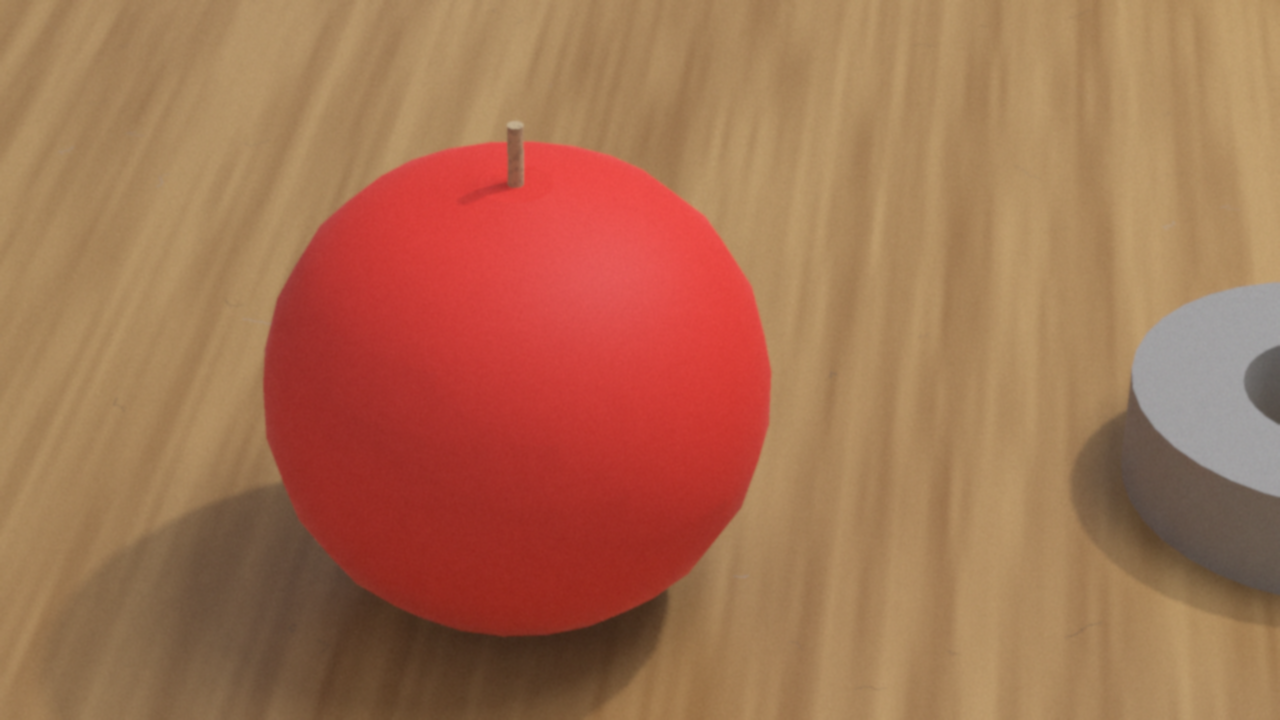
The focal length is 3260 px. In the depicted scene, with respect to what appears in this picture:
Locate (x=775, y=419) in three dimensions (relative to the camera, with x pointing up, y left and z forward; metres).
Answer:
(-0.010, -0.024, 0.575)

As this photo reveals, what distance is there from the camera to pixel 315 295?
493 millimetres

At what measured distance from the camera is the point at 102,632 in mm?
521

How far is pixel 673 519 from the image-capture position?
0.49 m

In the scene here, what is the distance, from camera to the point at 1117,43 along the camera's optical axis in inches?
27.40

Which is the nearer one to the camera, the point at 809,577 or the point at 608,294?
the point at 608,294

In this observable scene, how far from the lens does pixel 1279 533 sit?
52.8 cm

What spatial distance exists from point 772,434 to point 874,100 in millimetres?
125

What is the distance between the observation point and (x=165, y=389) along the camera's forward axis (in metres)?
0.58

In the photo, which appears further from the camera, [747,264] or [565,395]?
[747,264]

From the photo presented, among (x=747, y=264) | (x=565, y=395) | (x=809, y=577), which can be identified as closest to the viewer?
(x=565, y=395)

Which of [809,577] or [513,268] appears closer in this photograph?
[513,268]

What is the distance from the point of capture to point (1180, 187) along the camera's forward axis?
64.5cm

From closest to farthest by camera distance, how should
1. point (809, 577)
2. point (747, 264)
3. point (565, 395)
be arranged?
1. point (565, 395)
2. point (809, 577)
3. point (747, 264)

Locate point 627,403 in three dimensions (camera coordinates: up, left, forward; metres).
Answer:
(-0.006, 0.002, 0.480)

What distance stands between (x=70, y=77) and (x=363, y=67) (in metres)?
0.06

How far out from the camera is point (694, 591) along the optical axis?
20.96 inches

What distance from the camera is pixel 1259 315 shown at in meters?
0.57

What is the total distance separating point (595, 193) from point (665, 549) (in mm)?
55

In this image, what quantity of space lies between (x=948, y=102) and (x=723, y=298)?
18.9cm

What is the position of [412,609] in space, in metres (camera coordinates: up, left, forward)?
(-0.038, 0.035, 0.503)

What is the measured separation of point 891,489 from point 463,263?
10.8 cm

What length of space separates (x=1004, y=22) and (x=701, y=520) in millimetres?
238
